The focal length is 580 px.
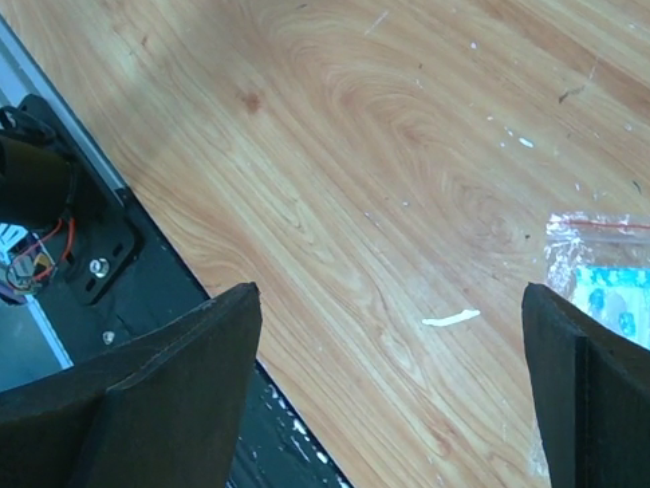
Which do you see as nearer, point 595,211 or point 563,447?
point 563,447

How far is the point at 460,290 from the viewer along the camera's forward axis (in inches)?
12.45

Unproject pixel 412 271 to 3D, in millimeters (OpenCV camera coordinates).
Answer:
(51, 16, 333)

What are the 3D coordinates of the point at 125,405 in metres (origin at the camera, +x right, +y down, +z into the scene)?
(-0.027, 0.022, 0.084)

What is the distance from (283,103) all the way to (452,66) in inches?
4.79

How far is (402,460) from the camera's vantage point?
12.67 inches

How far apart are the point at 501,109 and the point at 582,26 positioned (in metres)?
0.063

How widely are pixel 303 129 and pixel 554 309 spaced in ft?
0.962

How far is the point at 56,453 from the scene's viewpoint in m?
0.070

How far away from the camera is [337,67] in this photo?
37.9cm

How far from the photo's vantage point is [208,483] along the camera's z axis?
116 millimetres

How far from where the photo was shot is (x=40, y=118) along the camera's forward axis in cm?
51.4

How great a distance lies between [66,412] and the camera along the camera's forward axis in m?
0.073

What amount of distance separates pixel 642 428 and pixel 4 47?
2.114ft

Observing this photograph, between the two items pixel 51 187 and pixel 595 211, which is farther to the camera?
pixel 51 187

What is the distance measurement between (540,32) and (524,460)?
0.766 feet

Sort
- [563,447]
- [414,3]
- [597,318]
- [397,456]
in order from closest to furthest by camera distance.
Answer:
[563,447] < [597,318] < [397,456] < [414,3]

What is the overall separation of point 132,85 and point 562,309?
0.440 metres

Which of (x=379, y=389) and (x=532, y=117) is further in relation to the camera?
(x=379, y=389)

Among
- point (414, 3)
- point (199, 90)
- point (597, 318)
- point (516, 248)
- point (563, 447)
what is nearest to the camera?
point (563, 447)

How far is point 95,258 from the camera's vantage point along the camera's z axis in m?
0.460

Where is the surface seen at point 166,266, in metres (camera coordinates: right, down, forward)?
(-0.110, 0.015, 0.433)

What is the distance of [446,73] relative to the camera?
1.107ft
